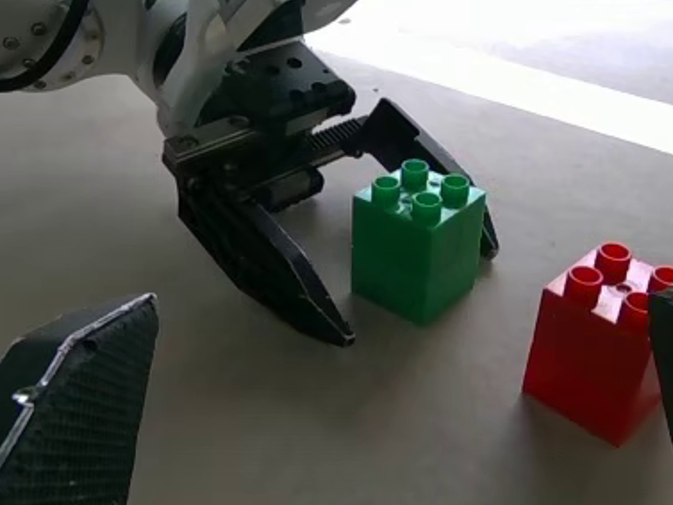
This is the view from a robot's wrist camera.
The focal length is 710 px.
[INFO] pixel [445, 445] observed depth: 7 in
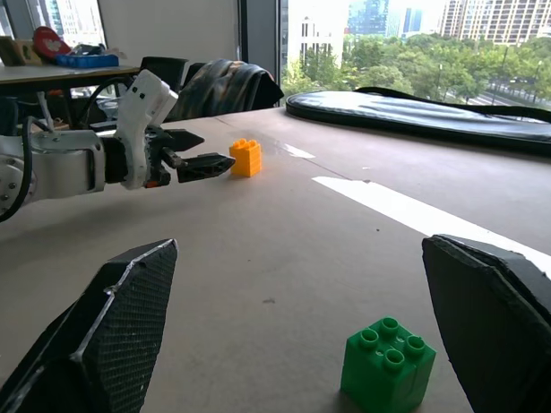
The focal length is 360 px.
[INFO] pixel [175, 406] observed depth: 7 in
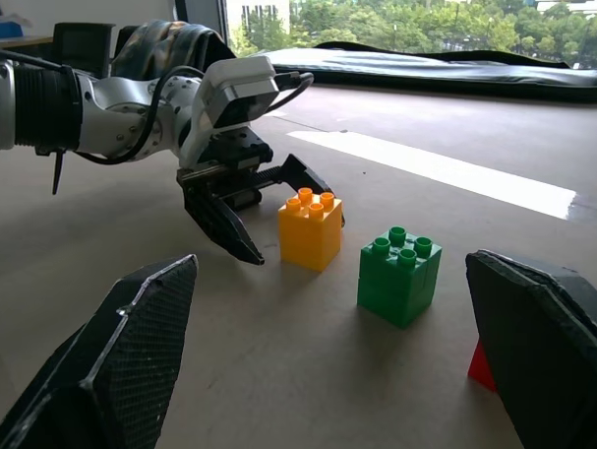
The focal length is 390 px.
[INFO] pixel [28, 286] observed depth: 10 in
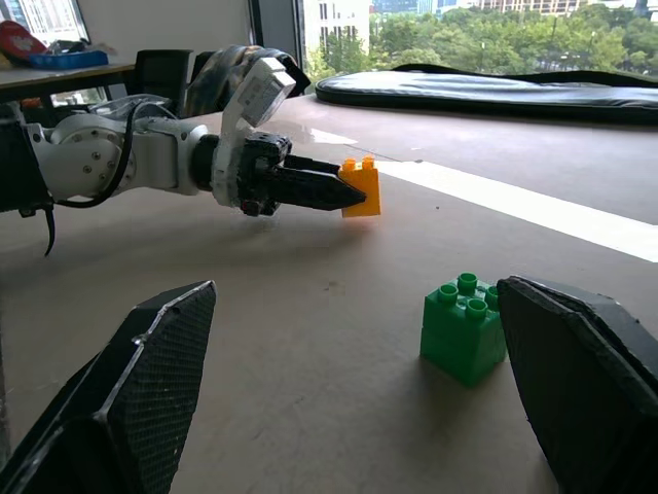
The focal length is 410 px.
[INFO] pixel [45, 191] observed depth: 12 in
